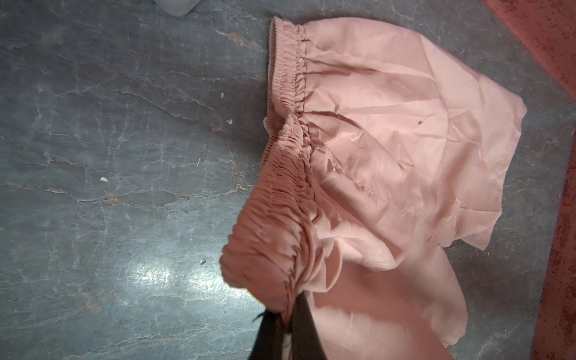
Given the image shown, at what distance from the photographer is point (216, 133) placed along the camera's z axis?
235 mm

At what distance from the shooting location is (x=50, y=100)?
18.5 centimetres

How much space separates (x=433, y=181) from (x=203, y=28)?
0.398 m

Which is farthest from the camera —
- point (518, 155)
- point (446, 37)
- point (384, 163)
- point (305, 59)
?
point (518, 155)

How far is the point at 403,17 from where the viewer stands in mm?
327

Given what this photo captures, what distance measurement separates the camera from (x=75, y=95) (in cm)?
19.1

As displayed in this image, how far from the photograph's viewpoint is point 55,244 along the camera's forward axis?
190mm

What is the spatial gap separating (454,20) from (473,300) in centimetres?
52.0

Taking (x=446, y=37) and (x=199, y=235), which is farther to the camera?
(x=446, y=37)

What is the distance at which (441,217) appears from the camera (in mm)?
341

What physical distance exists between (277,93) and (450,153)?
0.324 m

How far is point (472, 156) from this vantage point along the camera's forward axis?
36.7cm

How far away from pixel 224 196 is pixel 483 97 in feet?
1.572

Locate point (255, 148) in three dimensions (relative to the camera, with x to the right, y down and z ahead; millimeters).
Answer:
(-37, -35, 252)

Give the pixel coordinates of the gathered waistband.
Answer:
(274,218)

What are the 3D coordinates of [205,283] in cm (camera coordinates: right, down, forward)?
(-9.4, 11.5, 23.8)

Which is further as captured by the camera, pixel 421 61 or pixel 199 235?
pixel 421 61

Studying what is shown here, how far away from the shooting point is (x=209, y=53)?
0.230 metres
